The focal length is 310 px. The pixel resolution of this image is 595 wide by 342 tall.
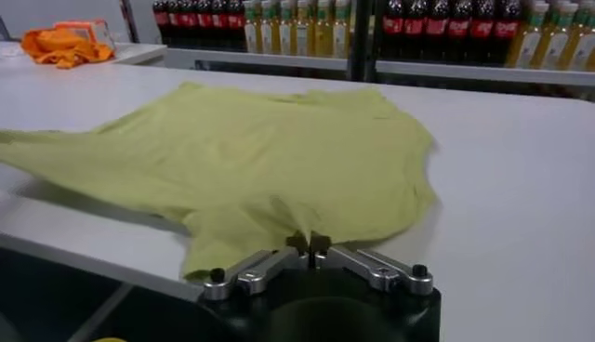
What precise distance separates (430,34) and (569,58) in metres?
0.43

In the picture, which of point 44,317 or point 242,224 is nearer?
point 242,224

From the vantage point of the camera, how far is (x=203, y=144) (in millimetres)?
448

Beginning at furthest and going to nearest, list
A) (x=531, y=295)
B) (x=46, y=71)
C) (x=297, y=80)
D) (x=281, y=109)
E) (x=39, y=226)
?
(x=46, y=71) → (x=297, y=80) → (x=281, y=109) → (x=39, y=226) → (x=531, y=295)

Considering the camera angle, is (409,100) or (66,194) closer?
(66,194)

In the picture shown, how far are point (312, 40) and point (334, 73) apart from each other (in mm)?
192

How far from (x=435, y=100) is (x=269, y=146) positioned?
364 mm

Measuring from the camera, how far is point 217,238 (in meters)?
0.28

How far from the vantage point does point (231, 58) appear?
4.180 ft

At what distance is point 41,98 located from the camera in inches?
25.13

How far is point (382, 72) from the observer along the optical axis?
1.12 metres

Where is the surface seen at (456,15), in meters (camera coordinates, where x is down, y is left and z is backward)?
(-0.521, -0.510, -0.999)

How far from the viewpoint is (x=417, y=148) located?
1.440 ft

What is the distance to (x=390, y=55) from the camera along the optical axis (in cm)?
111.4

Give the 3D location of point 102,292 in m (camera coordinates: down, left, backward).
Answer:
(0.414, 0.698, -1.077)

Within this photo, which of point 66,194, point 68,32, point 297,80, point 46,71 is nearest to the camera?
point 66,194

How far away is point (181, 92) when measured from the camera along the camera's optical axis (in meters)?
0.63

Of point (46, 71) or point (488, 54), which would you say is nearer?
point (46, 71)

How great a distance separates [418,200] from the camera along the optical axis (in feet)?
1.14

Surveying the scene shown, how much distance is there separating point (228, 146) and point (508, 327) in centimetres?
37.0

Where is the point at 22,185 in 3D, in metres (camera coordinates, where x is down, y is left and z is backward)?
(0.013, 0.347, -0.381)

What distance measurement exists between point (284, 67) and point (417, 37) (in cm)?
55.5

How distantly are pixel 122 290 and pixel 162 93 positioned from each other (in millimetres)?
798
